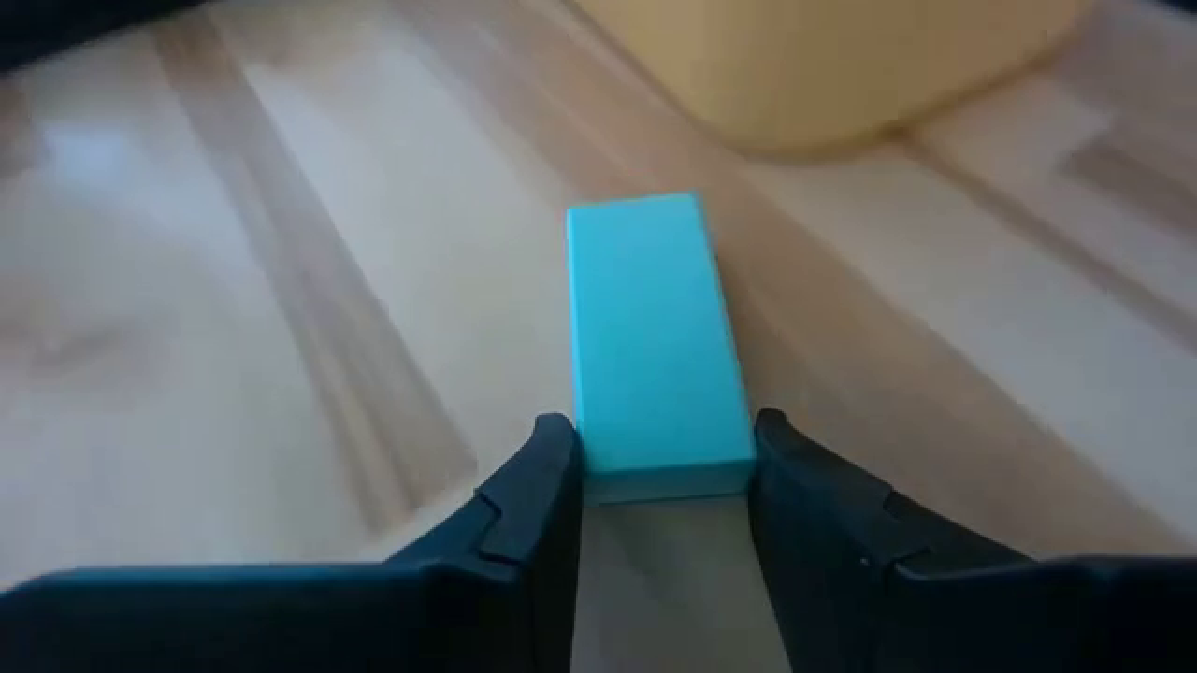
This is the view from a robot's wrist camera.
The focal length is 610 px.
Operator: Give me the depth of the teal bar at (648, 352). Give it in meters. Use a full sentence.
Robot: Along the camera's viewing axis, the teal bar at (648, 352) is 0.112 m out.
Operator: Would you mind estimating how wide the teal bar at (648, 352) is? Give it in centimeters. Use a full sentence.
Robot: To fit around the teal bar at (648, 352), the fingers should spread 3.0 cm.
